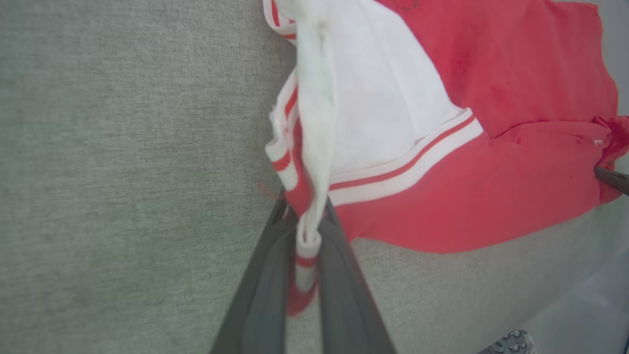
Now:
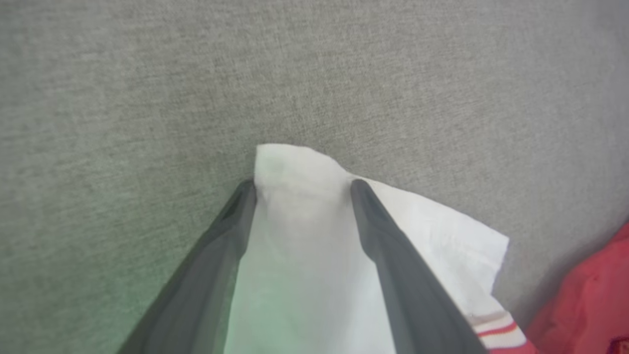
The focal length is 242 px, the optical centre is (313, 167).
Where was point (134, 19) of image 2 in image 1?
out of view
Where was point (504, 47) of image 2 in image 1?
out of view
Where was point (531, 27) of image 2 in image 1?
out of view
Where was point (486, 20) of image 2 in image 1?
out of view
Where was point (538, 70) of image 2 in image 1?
out of view
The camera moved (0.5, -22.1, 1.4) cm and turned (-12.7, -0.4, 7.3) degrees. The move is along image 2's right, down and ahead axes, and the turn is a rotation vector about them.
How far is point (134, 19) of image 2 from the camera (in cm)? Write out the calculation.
Match in image 1: out of view, so can't triangulate
Depth by eye ≈ 8.6 cm
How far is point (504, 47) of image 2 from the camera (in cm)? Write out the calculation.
Match in image 1: out of view, so can't triangulate
Depth by eye ≈ 13.7 cm
